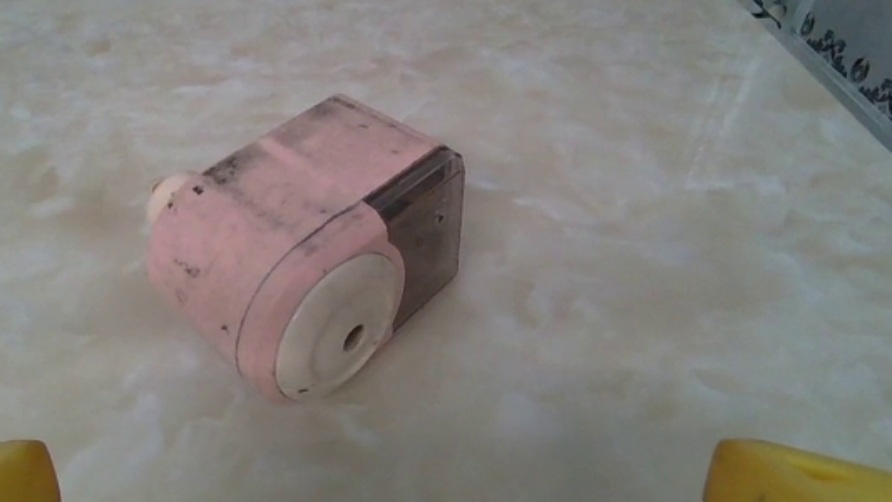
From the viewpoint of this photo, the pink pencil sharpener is 17.0 cm away.
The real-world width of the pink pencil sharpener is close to 8.8 cm.
